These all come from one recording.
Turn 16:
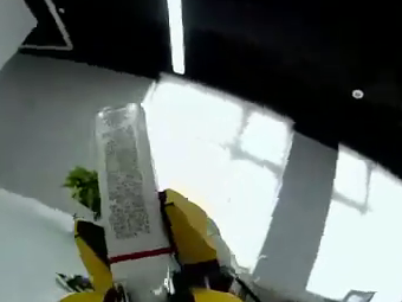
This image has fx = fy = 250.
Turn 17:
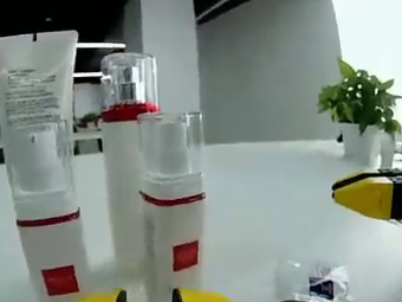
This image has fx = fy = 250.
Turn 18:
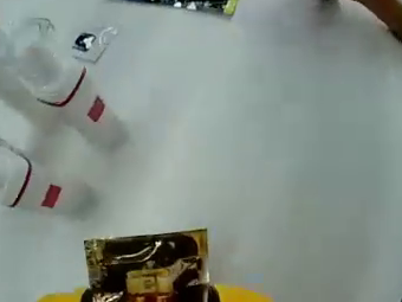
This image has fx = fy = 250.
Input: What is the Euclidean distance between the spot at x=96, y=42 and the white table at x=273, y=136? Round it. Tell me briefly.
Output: Estimated: 0.2 meters.
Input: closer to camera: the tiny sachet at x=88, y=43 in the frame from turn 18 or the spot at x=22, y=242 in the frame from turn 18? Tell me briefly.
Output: the spot at x=22, y=242 in the frame from turn 18
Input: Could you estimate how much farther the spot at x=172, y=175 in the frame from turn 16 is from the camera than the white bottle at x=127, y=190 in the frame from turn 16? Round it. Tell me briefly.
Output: Approximately 2.4 meters.
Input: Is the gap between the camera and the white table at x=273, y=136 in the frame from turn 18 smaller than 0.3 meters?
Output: Yes.
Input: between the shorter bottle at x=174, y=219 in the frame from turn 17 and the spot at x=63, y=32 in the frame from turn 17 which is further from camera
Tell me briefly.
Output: The farther one is the spot at x=63, y=32 in the frame from turn 17.
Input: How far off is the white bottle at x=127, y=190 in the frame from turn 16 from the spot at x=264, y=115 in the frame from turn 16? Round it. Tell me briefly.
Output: roughly 3.0 meters
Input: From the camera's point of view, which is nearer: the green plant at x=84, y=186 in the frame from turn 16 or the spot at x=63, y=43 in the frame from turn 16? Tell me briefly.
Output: The nearer one is the green plant at x=84, y=186 in the frame from turn 16.
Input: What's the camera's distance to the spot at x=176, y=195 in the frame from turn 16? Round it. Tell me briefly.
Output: I'd say 0.1 meters.
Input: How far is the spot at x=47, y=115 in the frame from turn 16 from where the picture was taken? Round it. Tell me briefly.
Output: Close to 2.7 meters.
